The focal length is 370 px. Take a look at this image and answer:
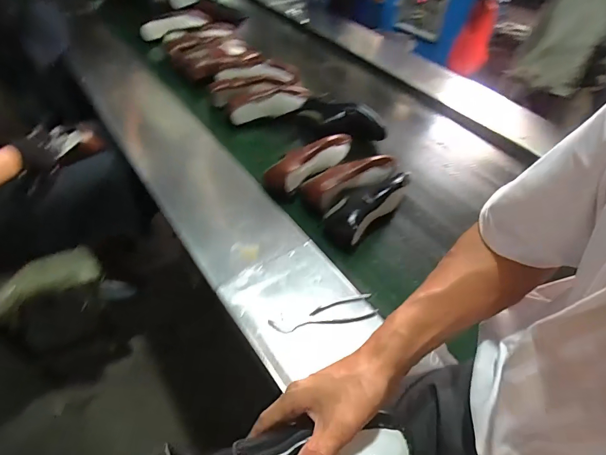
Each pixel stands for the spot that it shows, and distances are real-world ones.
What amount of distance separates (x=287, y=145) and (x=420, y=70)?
654 mm

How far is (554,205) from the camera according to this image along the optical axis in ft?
1.02

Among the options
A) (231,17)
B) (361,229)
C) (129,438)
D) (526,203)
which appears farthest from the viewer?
(231,17)

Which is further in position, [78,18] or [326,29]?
[326,29]

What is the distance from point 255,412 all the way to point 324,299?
2.740ft

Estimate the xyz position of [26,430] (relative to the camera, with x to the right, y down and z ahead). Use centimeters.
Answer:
(-87.3, 63.9, 117.7)

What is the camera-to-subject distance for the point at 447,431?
39.3 cm

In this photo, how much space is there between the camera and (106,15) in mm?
1430

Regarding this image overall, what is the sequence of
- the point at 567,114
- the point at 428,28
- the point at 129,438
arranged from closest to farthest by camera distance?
the point at 129,438 → the point at 567,114 → the point at 428,28

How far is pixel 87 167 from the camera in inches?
40.27

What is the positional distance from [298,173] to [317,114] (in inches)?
12.31

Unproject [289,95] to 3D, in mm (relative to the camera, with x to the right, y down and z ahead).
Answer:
(-42, -411, 1161)

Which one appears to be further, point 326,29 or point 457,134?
point 326,29

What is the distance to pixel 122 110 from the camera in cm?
135.2

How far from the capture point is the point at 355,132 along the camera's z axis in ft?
3.63

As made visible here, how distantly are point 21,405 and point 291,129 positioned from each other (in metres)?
1.24

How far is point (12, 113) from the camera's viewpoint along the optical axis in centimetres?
152.3

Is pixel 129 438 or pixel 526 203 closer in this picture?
pixel 526 203

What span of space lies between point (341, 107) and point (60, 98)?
1151 millimetres

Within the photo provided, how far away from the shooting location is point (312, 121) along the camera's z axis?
112.7 centimetres

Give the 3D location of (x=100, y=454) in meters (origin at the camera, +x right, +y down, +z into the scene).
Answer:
(-0.649, 0.727, 1.193)

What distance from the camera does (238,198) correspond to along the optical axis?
877mm

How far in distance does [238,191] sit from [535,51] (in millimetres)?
1319
